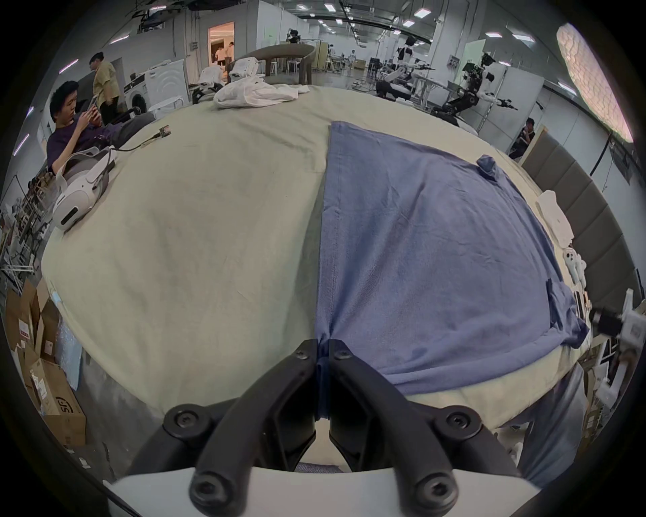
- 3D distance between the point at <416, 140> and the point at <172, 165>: 549 millimetres.
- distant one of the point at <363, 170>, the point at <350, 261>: The point at <363, 170>.
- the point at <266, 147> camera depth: 284 millimetres.
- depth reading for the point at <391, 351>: 141 millimetres.
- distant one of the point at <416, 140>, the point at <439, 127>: The point at <439, 127>.
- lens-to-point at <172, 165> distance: 251 millimetres.
